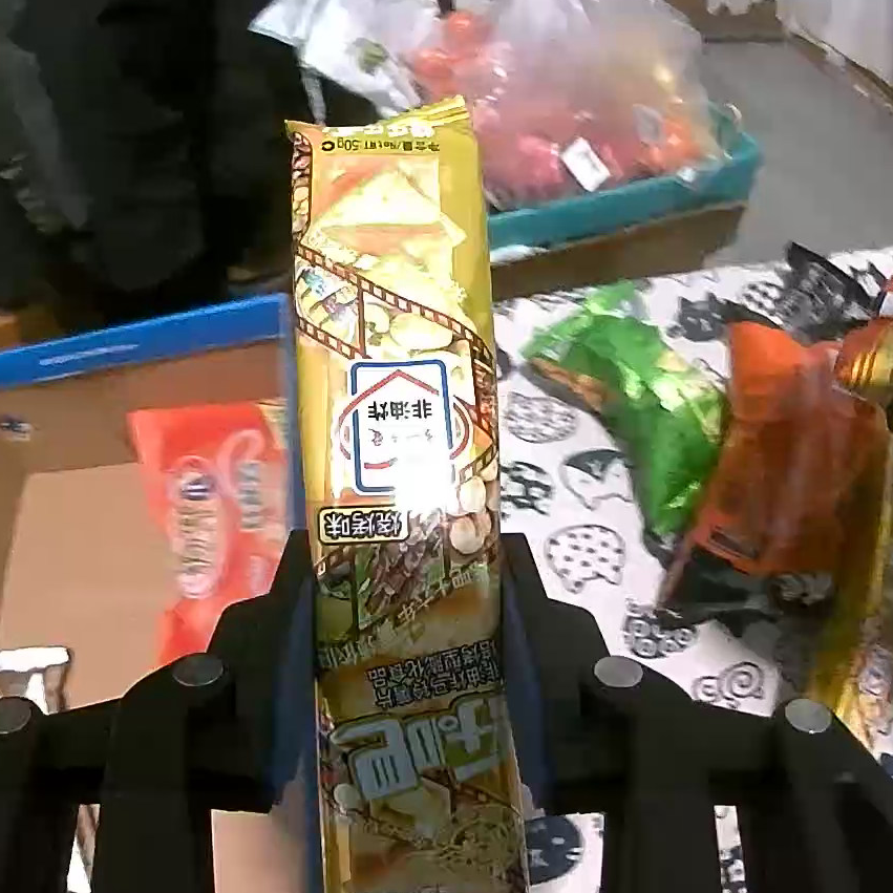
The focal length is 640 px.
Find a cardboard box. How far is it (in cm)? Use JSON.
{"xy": [13, 529], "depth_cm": 35.7}
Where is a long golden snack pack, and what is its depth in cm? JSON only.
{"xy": [420, 794], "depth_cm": 9.5}
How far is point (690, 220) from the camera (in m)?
0.567
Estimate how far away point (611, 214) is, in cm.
53.0
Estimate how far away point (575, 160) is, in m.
0.500
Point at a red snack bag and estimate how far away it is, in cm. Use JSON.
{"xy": [216, 487], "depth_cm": 30.5}
